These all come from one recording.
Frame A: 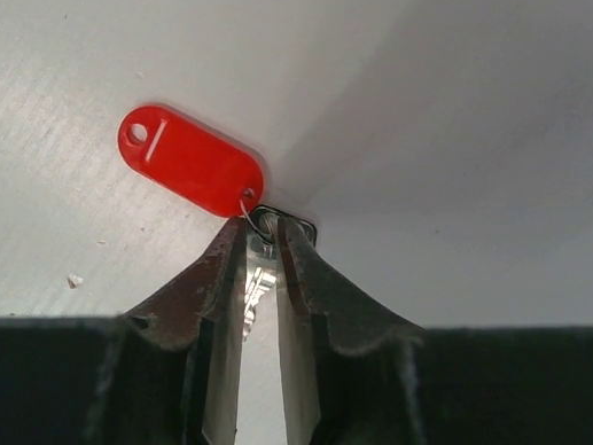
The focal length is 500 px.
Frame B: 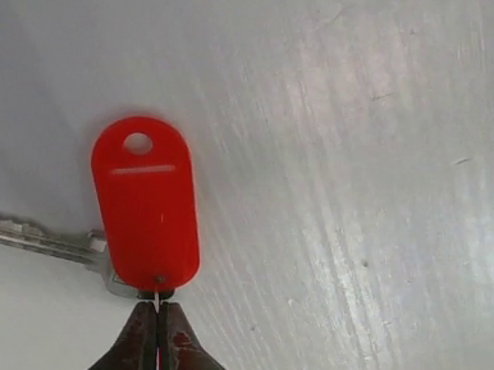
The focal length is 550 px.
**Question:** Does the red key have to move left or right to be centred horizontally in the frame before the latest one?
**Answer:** right

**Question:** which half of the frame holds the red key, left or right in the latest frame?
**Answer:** left

